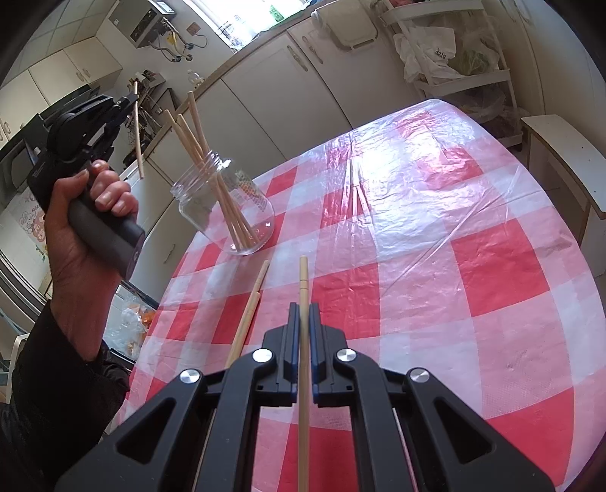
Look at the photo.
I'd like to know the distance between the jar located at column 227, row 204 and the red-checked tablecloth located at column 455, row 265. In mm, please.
The distance is about 205 mm.
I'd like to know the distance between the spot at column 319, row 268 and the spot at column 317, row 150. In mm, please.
The distance is about 240 mm.
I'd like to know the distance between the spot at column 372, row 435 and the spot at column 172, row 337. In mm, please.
The distance is about 292 mm.
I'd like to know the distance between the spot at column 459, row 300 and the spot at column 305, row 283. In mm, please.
The distance is about 94 mm.
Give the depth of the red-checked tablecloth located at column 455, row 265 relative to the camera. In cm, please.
Around 12.5 cm.
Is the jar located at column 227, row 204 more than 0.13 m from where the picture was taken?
yes
